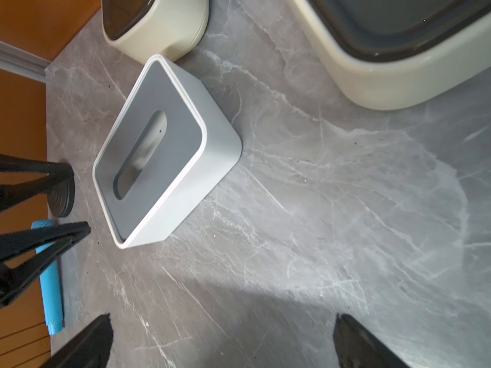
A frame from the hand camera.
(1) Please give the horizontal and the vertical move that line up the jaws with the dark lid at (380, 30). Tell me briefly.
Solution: 7.6 cm right and 10.7 cm up in the gripper frame.
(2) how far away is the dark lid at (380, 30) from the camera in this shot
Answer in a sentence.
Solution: That's 11.2 cm.
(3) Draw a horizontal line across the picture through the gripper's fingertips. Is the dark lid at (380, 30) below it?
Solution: No.
